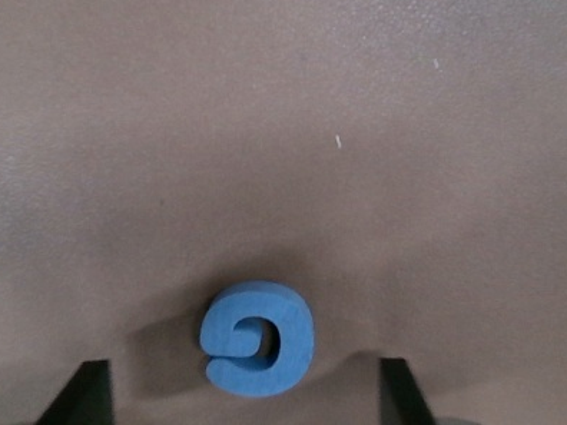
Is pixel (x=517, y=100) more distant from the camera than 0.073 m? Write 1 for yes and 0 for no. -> 1
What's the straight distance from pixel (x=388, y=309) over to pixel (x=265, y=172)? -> 0.052 m.
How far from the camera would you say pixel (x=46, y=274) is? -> 0.158 m.
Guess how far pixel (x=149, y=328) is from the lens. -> 0.162 m.
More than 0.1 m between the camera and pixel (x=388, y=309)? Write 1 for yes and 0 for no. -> 1
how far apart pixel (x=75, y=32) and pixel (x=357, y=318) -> 0.110 m.
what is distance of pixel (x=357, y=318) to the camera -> 0.160 m.
